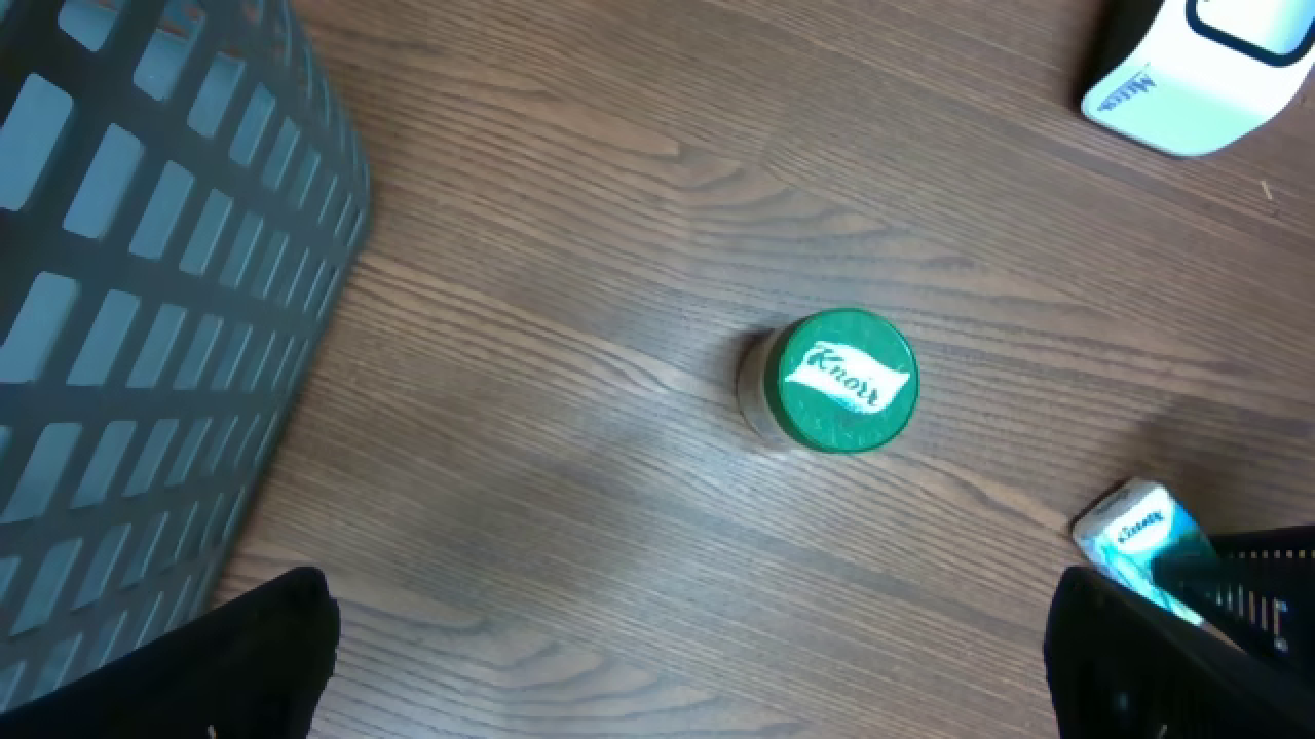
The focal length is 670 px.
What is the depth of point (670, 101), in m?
0.386
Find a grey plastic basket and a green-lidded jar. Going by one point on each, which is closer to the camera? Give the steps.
Grey plastic basket: pixel (185, 173), depth: about 17.9 cm
Green-lidded jar: pixel (829, 372), depth: about 29.4 cm
Comparison: 17.9 < 29.4
Answer: grey plastic basket
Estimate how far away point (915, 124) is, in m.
0.399
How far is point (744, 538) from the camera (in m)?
0.371
